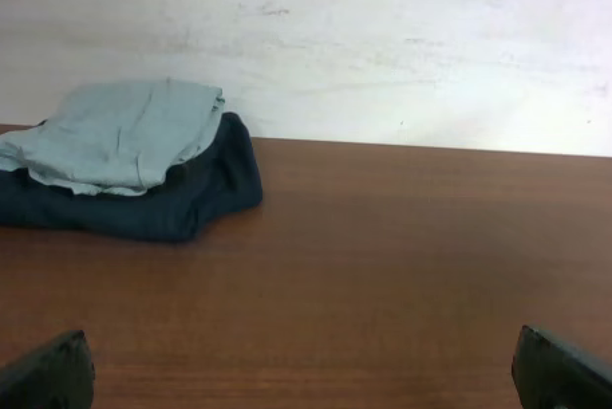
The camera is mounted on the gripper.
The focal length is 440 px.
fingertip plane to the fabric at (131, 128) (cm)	35
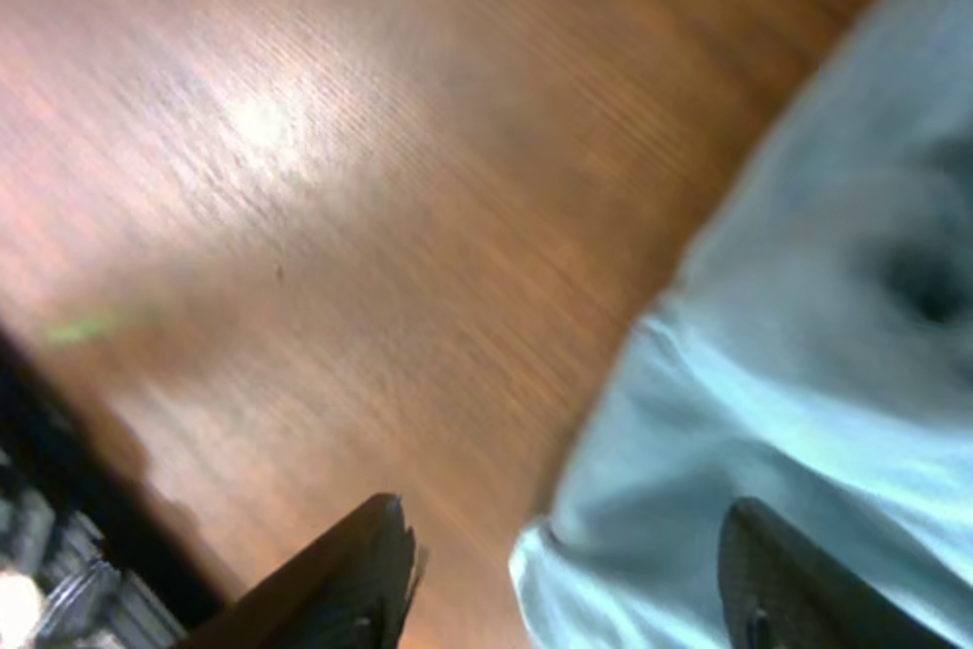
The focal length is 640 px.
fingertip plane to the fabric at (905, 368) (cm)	3
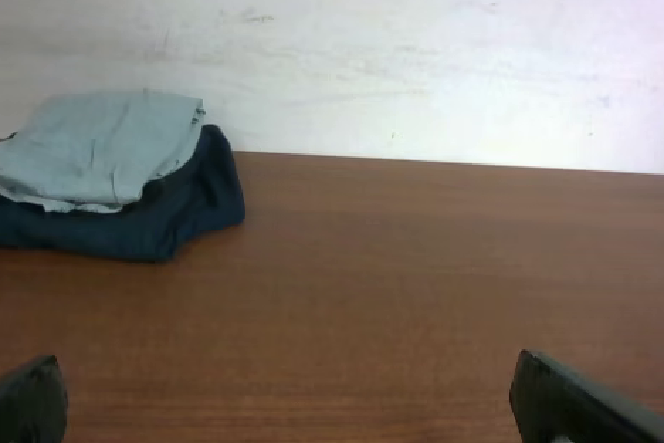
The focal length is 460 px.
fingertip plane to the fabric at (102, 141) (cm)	34
